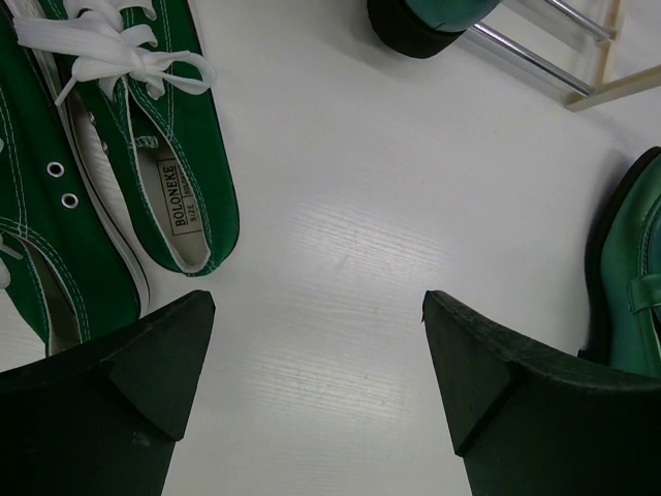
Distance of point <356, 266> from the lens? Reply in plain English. The camera is separated from point <356, 266> by 33.4 centimetres.
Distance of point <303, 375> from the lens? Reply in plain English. The camera is separated from point <303, 375> by 32.2 centimetres.
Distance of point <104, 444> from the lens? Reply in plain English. The camera is separated from point <104, 444> by 8.1 centimetres.
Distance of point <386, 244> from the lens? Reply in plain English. The camera is separated from point <386, 244> by 34.2 centimetres.
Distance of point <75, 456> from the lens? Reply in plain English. The camera is separated from point <75, 456> by 7.2 centimetres.
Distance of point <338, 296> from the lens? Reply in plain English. The camera is separated from point <338, 296> by 32.9 centimetres.
